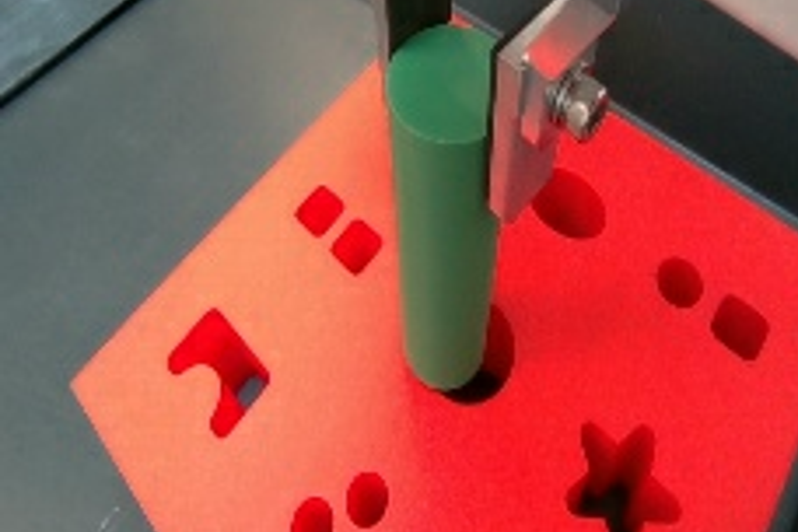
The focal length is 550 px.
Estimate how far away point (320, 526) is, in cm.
20.4
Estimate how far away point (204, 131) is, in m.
0.355
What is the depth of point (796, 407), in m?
0.195
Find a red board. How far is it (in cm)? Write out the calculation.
Location: (659, 355)
Endpoints: (155, 293), (766, 526)
Span in pixels = sqrt((766 - 155)^2 + (526 - 293)^2) = 654 px
Real span ≈ 24.7 cm
Depth = focal length * real span / span in pixels = 550 * 24.7 / 654 = 20.8 cm
